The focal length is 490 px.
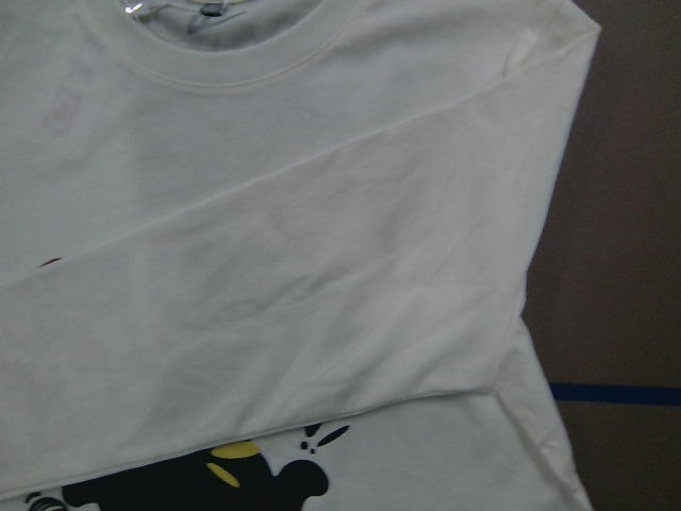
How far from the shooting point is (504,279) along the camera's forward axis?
0.29 meters

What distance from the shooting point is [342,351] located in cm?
29.3

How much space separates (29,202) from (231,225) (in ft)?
0.44

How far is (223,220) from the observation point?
305mm

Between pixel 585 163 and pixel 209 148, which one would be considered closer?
pixel 585 163

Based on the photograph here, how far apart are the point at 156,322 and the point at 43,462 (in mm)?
114

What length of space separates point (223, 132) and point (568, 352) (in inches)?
9.66

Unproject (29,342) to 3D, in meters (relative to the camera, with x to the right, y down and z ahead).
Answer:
(-0.198, 0.056, 0.310)

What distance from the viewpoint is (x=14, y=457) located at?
0.31 metres

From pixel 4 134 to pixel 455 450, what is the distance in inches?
13.66

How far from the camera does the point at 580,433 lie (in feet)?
0.92

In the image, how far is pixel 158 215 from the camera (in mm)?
309

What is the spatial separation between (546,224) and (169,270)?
229 mm

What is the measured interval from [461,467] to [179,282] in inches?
7.92

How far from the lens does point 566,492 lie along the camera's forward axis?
0.28 meters

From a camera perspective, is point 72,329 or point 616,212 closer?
point 616,212

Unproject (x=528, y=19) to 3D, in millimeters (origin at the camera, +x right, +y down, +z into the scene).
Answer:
(112, -141, 295)

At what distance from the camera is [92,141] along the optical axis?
0.32 m

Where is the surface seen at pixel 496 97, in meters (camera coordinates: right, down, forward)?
(0.093, -0.094, 0.295)

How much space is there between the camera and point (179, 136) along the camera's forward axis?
310 mm
